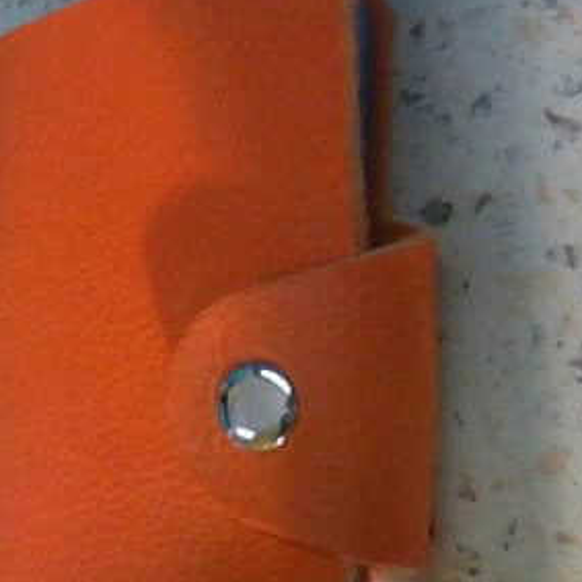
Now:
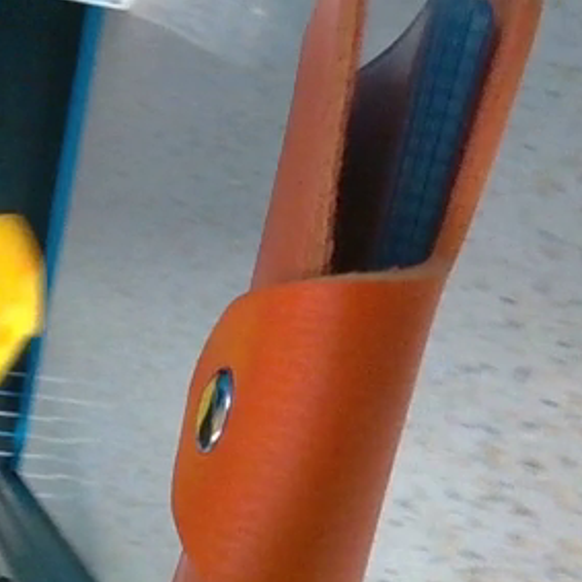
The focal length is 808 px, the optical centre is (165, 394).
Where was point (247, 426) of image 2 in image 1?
moved
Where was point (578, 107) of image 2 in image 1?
out of view
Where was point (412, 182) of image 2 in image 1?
moved
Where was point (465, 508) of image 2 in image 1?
out of view
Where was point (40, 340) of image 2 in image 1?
out of view
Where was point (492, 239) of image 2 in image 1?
out of view
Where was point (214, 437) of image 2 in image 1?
moved
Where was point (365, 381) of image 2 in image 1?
moved
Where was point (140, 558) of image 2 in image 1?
out of view
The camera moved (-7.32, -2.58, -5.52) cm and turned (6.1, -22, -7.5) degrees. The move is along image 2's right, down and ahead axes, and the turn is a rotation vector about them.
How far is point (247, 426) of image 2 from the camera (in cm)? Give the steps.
Match in image 1: it moved, so can't triangulate
Depth by eye ≈ 8.2 cm
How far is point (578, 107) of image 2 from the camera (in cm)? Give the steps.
Match in image 1: out of view, so can't triangulate
Depth by eye ≈ 21.5 cm
